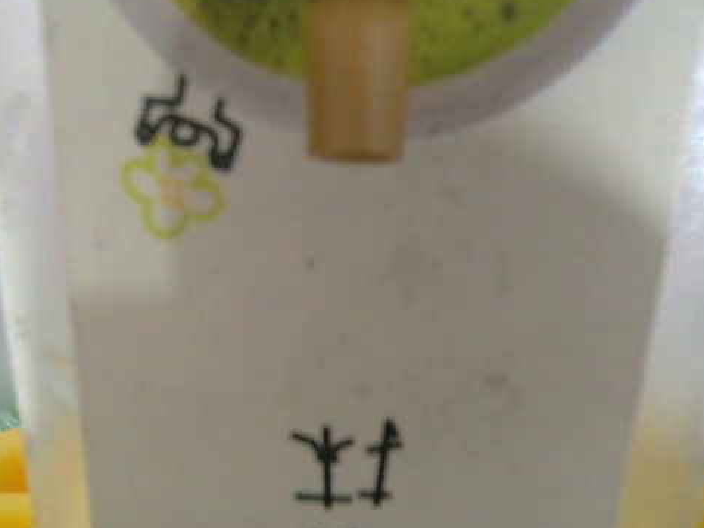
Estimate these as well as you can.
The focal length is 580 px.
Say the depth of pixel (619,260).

It's roughly 5.1 centimeters from the lens.

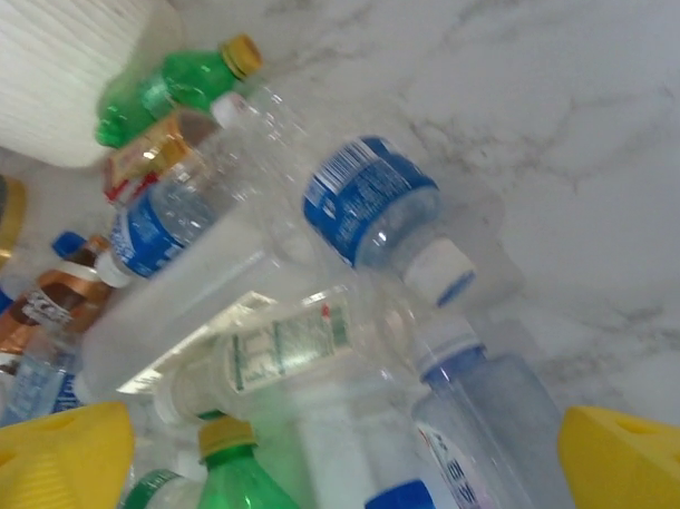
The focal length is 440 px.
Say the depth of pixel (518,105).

It's roughly 24.7 centimeters from the lens.

